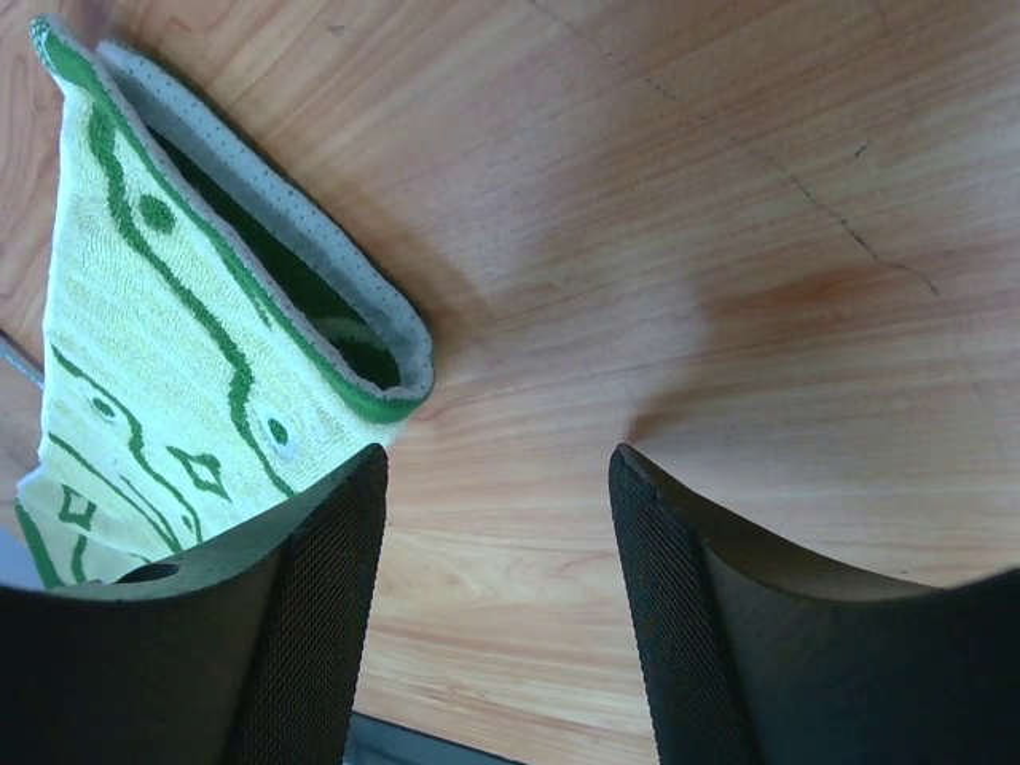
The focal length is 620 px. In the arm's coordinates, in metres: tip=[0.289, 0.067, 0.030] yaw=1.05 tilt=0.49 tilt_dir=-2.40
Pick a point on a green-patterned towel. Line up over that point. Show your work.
Green-patterned towel: at (231, 349)
Spot straight below the gripper: (529, 419)
Gap right in the picture ≈ -0.092 m
Gap up in the picture ≈ -0.001 m
Picture right, in the arm's axes = (cos(yaw), sin(yaw)) = (cos(1.05), sin(1.05)) = (0.498, 0.867)
Picture up, in the arm's axes = (-sin(yaw), cos(yaw)) = (-0.867, 0.498)
Move = gap right · picture right + gap up · picture up = -0.092 · (0.498, 0.867) + (-0.001) · (-0.867, 0.498) = (-0.045, -0.080) m
Goal = tip + move = (0.289, 0.067) + (-0.045, -0.080) = (0.244, -0.013) m
Length of the move = √((-0.045)² + (-0.080)²) = 0.092 m
Lined up already (within 0.02 m)? 0.092 ≥ 0.02, so no
